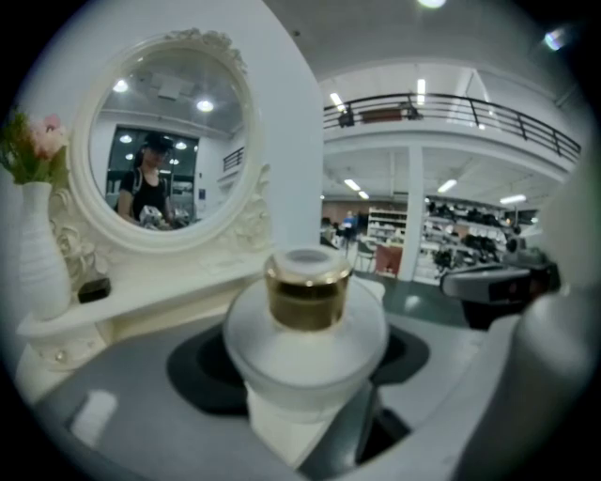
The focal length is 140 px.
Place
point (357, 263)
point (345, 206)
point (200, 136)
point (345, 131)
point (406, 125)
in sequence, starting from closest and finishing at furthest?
point (200, 136), point (406, 125), point (345, 131), point (357, 263), point (345, 206)

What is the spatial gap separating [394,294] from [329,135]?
127.08 inches

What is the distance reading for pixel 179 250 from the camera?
11.02 inches

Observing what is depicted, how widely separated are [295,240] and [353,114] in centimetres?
349.9

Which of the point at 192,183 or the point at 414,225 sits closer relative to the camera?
the point at 192,183

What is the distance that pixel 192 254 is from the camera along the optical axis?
30.7 cm

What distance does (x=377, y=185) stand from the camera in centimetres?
403.2

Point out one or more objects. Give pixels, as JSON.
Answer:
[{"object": "close small bottle", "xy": [305, 323]}]

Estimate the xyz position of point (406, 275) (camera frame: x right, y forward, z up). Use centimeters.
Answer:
(183.8, 211.4, -60.8)

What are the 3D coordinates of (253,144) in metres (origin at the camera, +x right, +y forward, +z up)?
(-0.163, 0.413, 0.330)

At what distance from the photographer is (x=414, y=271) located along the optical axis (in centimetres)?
210.2

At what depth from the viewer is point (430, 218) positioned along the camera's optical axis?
1959 mm

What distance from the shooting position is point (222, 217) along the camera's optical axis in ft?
1.194

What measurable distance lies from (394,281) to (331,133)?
3.182 metres

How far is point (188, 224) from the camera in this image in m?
0.304

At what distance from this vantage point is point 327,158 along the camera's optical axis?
306.8 cm

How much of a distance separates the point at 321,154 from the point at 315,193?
31.3cm

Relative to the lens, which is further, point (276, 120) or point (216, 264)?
point (276, 120)
